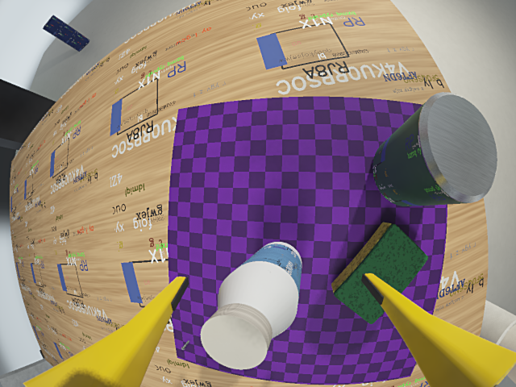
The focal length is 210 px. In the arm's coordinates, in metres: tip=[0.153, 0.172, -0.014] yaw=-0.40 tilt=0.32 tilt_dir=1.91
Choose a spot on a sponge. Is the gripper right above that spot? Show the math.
Sponge: pixel (384, 262)
Where the gripper would land: (280, 276)
Offset right in the image ≈ 0.086 m
Offset up in the image ≈ -0.011 m (measured in the arm's xy plane; from this camera angle, the point appears above the landing spot)
Image right, in the arm's axes = (cos(yaw), sin(yaw)) = (cos(-0.40), sin(-0.40)) = (0.921, -0.389)
Image up, in the arm's axes = (-sin(yaw), cos(yaw)) = (0.389, 0.921)
Move = offset right * image right + offset up * image up = 0.086 * (0.921, -0.389) + (-0.011) * (0.389, 0.921) = (0.075, -0.044) m
New position = tip + move = (0.153, 0.172) + (0.075, -0.044) = (0.228, 0.128) m
Distance to move = sqrt(0.075^2 + (-0.044)^2) = 0.087 m
Lined up (within 0.02 m)? 0.087 >= 0.02, so no
